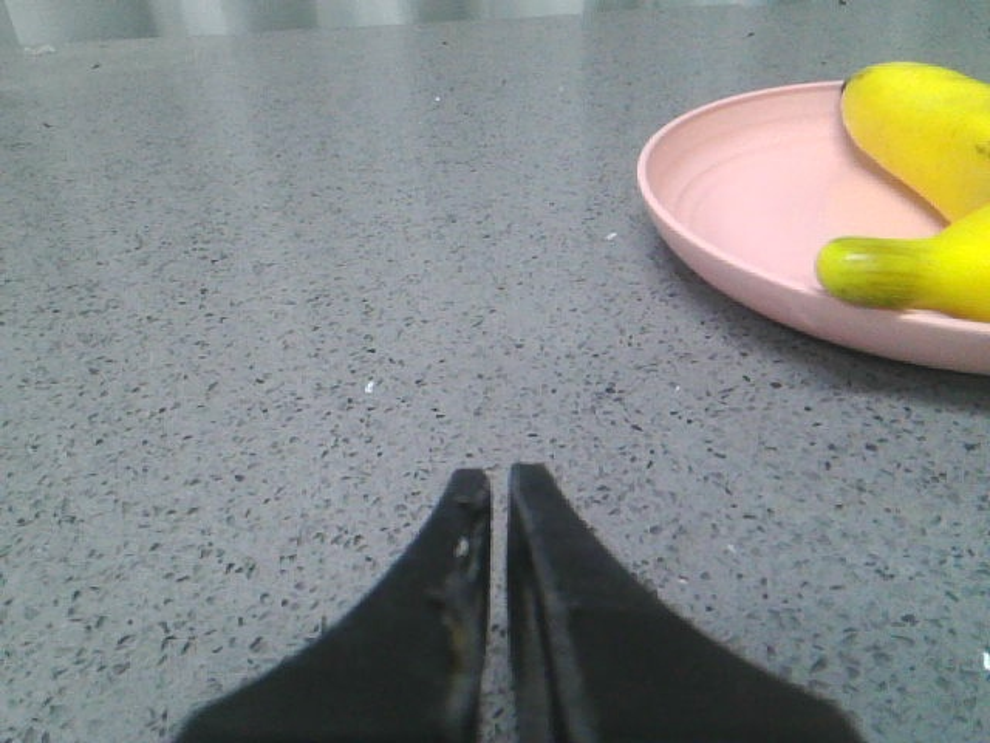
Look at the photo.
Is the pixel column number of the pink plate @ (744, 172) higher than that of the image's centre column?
yes

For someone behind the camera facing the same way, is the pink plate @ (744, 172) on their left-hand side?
no

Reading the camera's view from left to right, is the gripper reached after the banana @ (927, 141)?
no

